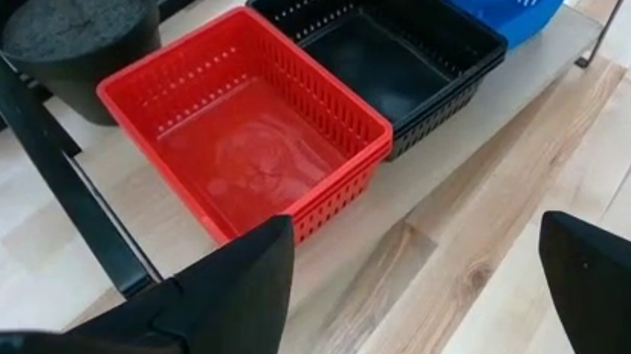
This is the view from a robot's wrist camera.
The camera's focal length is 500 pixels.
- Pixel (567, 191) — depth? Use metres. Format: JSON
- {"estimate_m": 0.38}
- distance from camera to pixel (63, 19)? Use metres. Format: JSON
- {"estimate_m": 0.41}
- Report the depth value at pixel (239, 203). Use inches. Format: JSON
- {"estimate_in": 13}
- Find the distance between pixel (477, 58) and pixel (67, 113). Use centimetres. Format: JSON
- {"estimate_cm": 36}
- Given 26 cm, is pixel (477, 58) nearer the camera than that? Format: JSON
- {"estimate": false}
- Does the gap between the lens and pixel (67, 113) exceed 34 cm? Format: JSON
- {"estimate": true}
